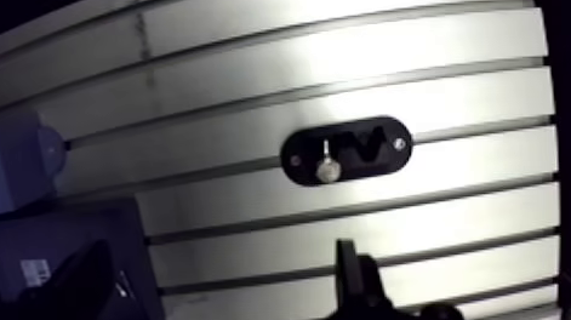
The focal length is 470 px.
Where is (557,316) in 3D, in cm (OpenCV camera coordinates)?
(25.2, 14.2, 35.9)

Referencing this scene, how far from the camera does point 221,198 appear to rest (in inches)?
15.18

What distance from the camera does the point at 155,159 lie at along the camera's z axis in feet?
1.26

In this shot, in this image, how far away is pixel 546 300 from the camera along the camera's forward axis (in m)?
0.37

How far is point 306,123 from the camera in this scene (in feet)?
1.20

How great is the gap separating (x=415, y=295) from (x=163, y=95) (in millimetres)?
275

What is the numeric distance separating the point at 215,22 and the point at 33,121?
0.617 ft

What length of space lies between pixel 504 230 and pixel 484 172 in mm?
56

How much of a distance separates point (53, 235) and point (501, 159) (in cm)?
41.0

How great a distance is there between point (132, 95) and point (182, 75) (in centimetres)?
4.7

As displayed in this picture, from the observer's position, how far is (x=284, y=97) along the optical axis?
0.37 m

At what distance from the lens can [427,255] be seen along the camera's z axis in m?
0.38

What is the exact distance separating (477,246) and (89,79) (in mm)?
371

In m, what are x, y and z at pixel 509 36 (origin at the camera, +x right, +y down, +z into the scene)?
(0.179, -0.103, 0.336)

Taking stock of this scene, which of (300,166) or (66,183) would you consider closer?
(300,166)

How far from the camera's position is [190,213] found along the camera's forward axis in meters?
0.39

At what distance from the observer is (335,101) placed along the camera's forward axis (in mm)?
361

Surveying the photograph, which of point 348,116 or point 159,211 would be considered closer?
point 348,116

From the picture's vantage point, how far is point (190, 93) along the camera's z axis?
0.37m

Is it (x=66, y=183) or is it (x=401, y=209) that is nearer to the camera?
(x=401, y=209)

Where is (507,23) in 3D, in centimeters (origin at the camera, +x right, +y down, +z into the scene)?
(17.7, -11.4, 33.4)
